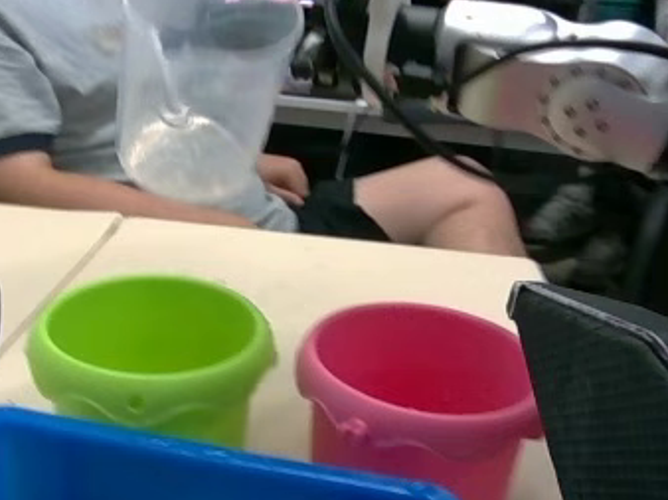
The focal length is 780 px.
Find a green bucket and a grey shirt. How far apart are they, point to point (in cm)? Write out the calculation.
Green bucket: pixel (165, 384), depth: about 33.5 cm
Grey shirt: pixel (0, 60), depth: about 90.5 cm
Offset in the image plane: about 37.6 cm
Depth offset = 90.5 - 33.5 = 57.0 cm
Total distance = sqrt(offset in the image plane^2 + depth offset^2) = sqrt(37.6^2 + 57.0^2) = 68.3 cm
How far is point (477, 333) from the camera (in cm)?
38.8
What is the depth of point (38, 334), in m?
0.353
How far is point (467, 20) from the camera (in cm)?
39.2
